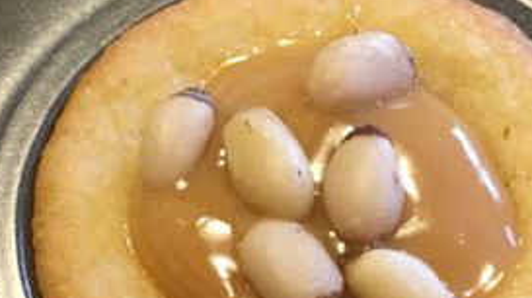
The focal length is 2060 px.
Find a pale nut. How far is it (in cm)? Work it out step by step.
Pixel: (363, 187)
Endpoints: (363, 242), (365, 127)
Apparent size = √((365 − 363)² + (242 − 127)²) = 115 px
Actual size ≈ 1.2 cm
Distance from the camera = focal length × actual size ÷ apparent size = 2060 × 1.2 ÷ 115 = 21.5 cm
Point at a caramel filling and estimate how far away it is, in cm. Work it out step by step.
Pixel: (219, 219)
Endpoints: (137, 254), (503, 187)
Apparent size = √((503 − 137)² + (254 − 187)²) = 372 px
Actual size ≈ 3.9 cm
Distance from the camera = focal length × actual size ÷ apparent size = 2060 × 3.9 ÷ 372 = 21.6 cm
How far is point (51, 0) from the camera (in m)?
0.240
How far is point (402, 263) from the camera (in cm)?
21.2
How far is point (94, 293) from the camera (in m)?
0.217
